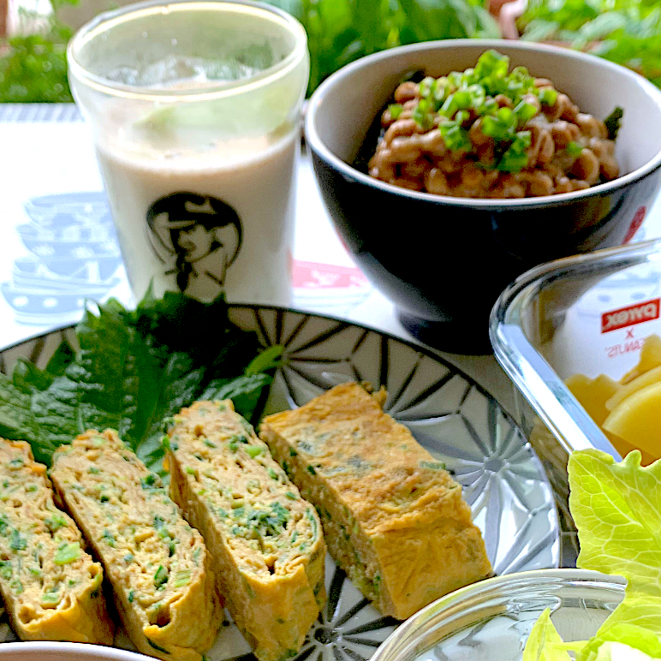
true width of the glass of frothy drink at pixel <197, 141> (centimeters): 7.0
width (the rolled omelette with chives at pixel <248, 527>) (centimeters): 3.1
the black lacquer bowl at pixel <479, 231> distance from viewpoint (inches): 18.1
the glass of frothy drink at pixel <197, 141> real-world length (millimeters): 106
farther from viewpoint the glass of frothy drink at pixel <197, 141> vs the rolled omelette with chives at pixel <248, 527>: glass of frothy drink
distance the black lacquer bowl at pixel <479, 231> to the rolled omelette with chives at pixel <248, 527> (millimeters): 120
